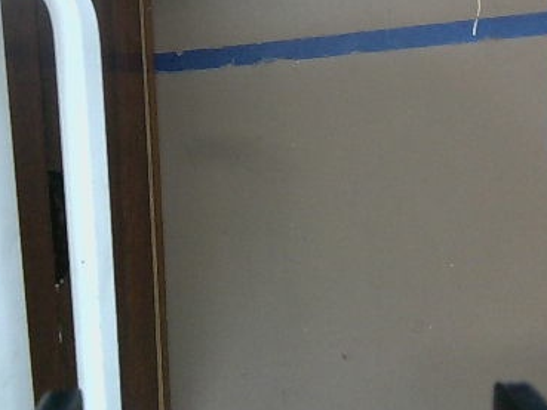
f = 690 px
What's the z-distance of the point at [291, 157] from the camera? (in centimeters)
Approximately 33 cm

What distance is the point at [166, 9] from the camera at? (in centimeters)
Approximately 32 cm

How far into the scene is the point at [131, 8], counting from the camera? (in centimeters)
Approximately 30 cm

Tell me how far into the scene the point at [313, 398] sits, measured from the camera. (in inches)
Approximately 14 in

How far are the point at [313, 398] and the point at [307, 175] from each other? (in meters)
Approximately 0.11 m

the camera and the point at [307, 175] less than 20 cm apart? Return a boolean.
False

